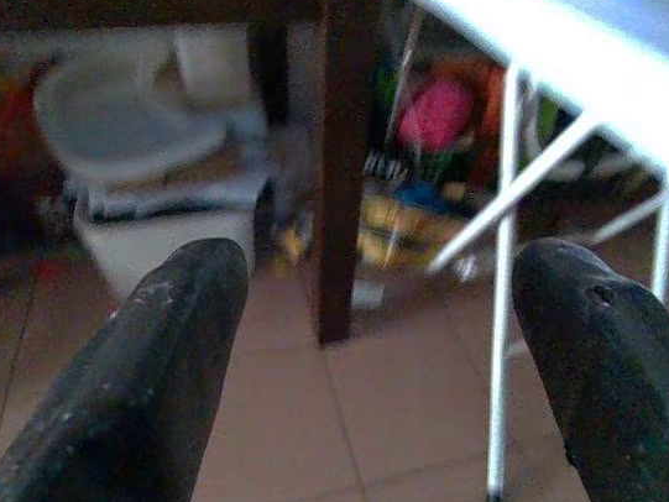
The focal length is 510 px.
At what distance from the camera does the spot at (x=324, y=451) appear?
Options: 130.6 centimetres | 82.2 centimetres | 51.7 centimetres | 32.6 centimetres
82.2 centimetres
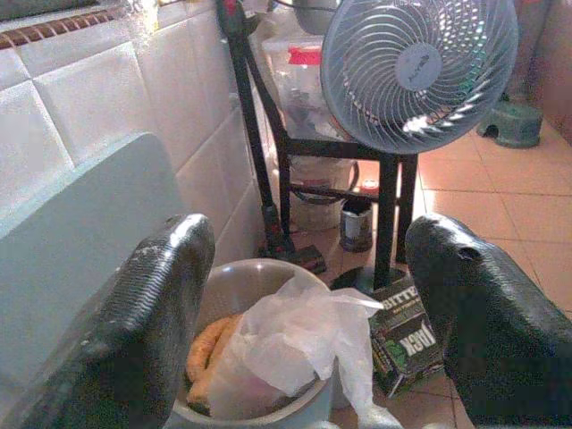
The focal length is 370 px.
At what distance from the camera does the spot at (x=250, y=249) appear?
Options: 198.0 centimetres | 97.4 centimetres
97.4 centimetres
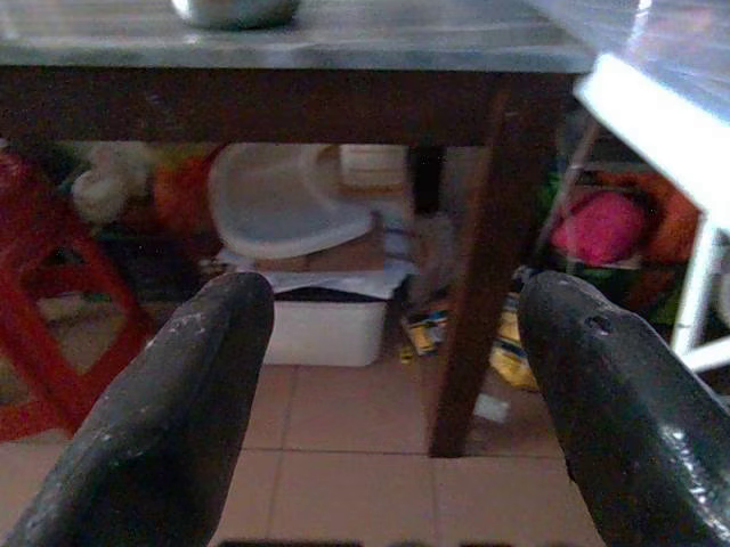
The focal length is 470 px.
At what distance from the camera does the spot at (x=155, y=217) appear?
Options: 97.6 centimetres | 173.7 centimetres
97.6 centimetres
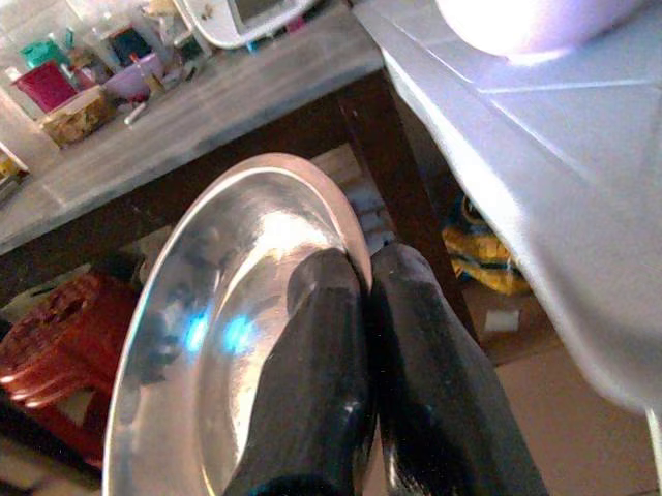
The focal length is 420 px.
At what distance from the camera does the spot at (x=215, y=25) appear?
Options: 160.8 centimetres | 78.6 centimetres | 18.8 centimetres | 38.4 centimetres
78.6 centimetres
